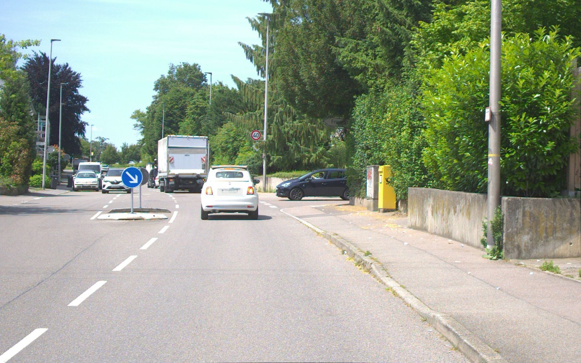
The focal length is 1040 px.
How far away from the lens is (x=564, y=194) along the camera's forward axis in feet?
50.7

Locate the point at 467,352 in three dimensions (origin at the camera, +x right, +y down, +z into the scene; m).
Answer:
(1.41, 1.37, 8.17)

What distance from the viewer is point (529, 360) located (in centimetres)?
735

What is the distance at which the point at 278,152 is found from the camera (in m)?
60.9

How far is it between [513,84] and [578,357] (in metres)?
9.18

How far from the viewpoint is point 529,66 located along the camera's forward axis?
51.1 ft

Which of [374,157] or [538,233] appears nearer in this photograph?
[538,233]

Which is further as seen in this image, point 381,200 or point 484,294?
point 381,200

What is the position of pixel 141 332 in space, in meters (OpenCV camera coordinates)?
(-1.33, 1.38, 9.35)

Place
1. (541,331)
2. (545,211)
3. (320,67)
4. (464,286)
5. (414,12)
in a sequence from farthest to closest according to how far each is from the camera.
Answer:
1. (320,67)
2. (414,12)
3. (545,211)
4. (464,286)
5. (541,331)

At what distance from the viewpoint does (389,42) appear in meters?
29.0

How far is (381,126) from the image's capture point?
30.4 m

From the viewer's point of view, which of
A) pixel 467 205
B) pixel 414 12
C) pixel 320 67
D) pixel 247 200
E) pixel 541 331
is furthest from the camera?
pixel 320 67

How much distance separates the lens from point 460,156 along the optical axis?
17846 mm

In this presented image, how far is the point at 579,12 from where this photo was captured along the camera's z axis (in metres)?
19.8

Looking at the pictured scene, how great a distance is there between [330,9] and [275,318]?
78.2 feet

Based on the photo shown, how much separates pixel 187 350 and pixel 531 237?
7.75 m

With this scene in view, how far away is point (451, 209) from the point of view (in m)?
19.3

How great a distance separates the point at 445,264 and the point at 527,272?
1406 mm

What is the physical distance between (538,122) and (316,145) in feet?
153

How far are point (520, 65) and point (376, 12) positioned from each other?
15777 millimetres

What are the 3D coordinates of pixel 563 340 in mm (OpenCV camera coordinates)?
(2162, 1269, 8141)

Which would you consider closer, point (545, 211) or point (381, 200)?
point (545, 211)
